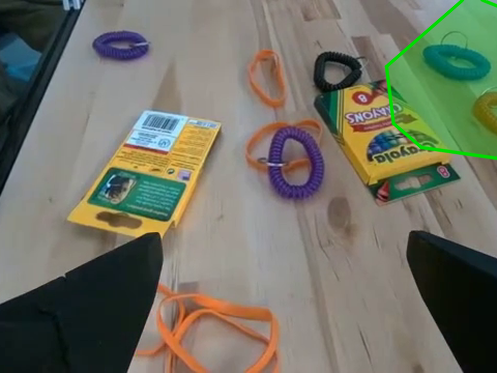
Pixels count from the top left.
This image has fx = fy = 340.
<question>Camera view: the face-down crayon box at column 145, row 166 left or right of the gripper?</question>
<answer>Pretty sure it's left.</answer>
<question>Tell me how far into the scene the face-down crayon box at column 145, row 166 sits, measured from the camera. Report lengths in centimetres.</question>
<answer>It's 25.1 centimeters away.</answer>
